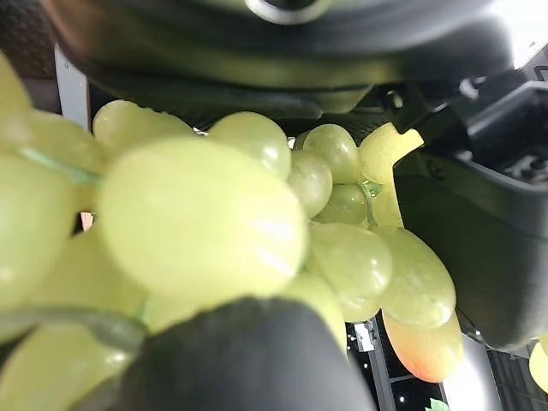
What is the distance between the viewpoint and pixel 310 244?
6.9cm

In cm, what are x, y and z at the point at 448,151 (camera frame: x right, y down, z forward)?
(3.7, -1.4, 6.0)

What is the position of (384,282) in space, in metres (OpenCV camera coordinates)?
(0.025, 0.017, 0.066)

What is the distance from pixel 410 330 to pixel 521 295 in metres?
0.030

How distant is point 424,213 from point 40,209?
86 millimetres

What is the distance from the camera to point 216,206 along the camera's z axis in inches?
2.06

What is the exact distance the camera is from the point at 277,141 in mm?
61

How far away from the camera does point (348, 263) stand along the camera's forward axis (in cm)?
6.7

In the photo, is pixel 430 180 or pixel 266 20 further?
pixel 430 180

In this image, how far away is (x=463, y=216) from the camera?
0.064 m

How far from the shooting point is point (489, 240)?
6.2cm

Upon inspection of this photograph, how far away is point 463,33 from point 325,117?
47mm

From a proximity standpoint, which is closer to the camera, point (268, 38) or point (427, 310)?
point (268, 38)

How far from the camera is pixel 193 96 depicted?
0.057 m

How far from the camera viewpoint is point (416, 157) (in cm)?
6.7

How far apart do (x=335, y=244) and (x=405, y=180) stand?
0.027 metres

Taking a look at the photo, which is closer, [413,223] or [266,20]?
[266,20]

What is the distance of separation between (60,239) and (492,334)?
11.0 cm

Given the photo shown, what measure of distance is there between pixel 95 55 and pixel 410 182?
0.078m

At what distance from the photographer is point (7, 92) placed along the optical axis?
0.151 feet

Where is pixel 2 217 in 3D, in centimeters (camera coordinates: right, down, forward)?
(-4.4, 0.1, 4.0)
